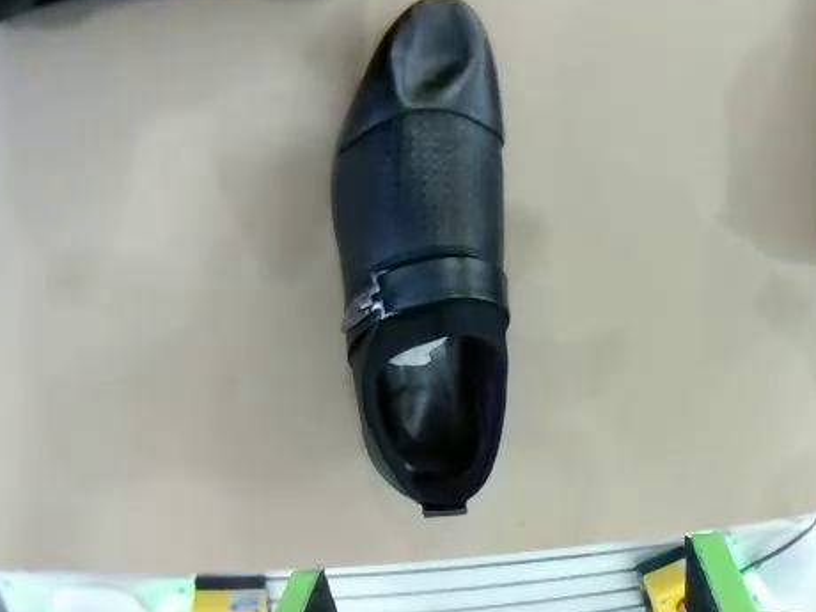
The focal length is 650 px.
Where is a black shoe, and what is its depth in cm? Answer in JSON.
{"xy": [415, 178], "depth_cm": 30.2}
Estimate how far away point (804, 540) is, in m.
0.736
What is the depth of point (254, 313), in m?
0.361
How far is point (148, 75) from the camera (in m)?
0.288
